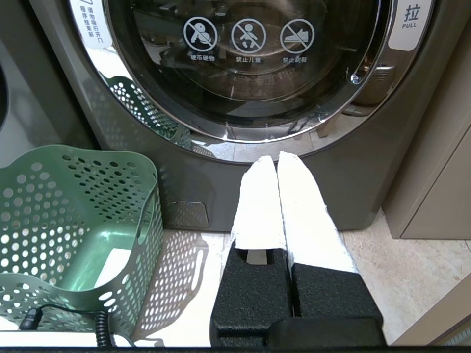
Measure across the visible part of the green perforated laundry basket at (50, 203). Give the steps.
Physical size: about 32.6 cm
Edges: (36, 306), (59, 144)
Size in the image = sqrt((59 - 36)^2 + (306 - 144)^2) = 164 px
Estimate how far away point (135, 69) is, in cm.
51.7
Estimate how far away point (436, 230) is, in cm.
83.7
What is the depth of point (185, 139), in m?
0.62
